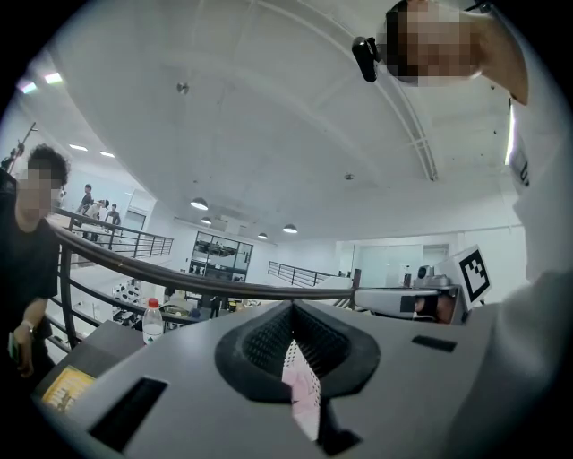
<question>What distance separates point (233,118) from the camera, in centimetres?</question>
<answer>197.1cm</answer>
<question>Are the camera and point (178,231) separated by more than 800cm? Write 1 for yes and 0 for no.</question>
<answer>0</answer>
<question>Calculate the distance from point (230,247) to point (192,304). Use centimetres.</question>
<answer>332.9cm</answer>
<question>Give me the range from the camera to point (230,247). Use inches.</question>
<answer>236.7in</answer>
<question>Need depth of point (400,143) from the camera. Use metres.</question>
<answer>1.819m</answer>
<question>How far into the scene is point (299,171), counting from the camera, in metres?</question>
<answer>3.125m</answer>
